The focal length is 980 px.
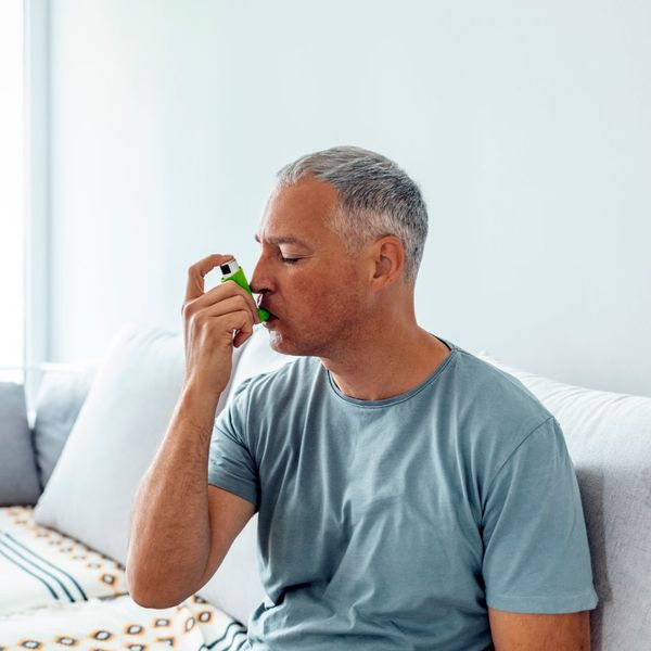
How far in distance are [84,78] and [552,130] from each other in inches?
85.6

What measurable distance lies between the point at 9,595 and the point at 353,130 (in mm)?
1200

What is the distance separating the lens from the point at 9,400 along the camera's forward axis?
2.77 m

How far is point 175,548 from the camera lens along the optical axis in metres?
1.33

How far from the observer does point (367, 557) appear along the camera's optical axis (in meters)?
1.27

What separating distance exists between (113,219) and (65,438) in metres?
0.82

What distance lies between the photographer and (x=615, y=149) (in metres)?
1.59

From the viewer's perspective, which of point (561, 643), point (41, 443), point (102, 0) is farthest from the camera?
point (102, 0)

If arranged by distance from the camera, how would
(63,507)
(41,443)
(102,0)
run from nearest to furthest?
(63,507) → (41,443) → (102,0)

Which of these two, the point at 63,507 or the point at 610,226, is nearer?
the point at 610,226

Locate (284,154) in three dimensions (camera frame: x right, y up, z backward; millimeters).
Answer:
(-99, 417, -2383)

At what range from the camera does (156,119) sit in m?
2.95

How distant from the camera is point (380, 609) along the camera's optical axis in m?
1.25

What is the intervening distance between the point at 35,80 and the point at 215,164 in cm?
134

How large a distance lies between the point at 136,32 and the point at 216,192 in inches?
28.7

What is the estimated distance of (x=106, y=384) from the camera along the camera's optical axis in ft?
7.90

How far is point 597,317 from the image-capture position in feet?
5.34

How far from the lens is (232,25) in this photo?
2.58m

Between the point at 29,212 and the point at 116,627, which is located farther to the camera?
the point at 29,212

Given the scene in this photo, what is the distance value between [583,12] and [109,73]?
6.48ft

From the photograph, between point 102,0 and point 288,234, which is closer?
point 288,234

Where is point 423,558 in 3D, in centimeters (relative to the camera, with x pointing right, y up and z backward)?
(12, -29, -123)

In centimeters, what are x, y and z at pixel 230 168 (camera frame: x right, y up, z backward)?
(-25, 42, -260)
